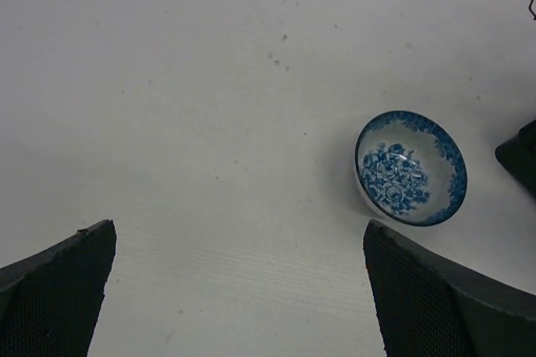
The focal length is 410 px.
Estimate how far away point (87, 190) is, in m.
0.378
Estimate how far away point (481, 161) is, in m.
0.477
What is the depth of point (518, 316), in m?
0.066
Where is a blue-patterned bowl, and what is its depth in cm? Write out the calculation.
Pixel: (411, 167)
Edges: (357, 142), (464, 195)
Apparent size = √((464 − 357)² + (195 − 142)²) = 119 px
True size ≈ 11.5 cm
Depth = focal length × true size / apparent size = 410 × 11.5 / 119 = 39.6 cm
